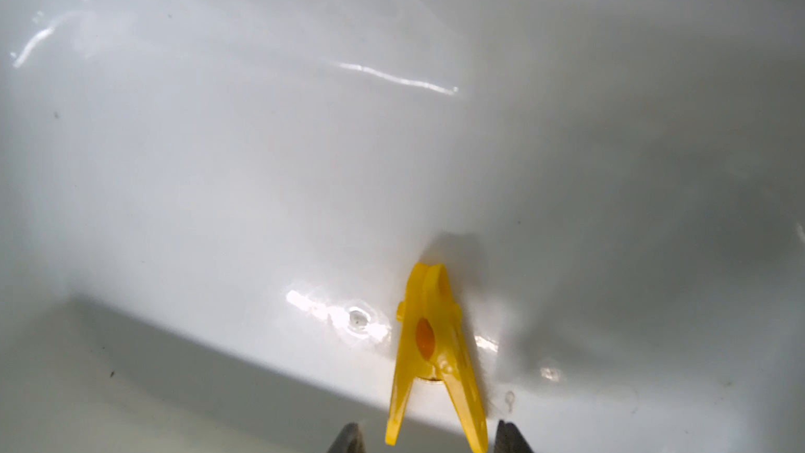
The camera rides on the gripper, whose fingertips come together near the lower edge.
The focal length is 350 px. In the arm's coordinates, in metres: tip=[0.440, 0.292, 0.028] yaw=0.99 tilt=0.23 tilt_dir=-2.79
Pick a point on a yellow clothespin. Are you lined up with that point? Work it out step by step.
Yellow clothespin: pixel (433, 357)
Going straight down, the gripper lands at: (435, 391)
Error right in the picture ≈ 0.001 m
Error up in the picture ≈ 0.021 m
Picture right, in the arm's axes = (cos(yaw), sin(yaw)) = (cos(0.99), sin(0.99)) = (0.549, 0.836)
Picture up, in the arm's axes = (-sin(yaw), cos(yaw)) = (-0.836, 0.549)
Move = error right × picture right + error up × picture up = 0.001 × (0.549, 0.836) + 0.021 × (-0.836, 0.549) = (-0.017, 0.012) m
Target = tip + move = (0.440, 0.292) + (-0.017, 0.012) = (0.423, 0.304) m
Length of the move = √((-0.017)² + 0.012²) = 0.021 m
Lined up (within 0.02 m)? 0.021 ≥ 0.02, so no
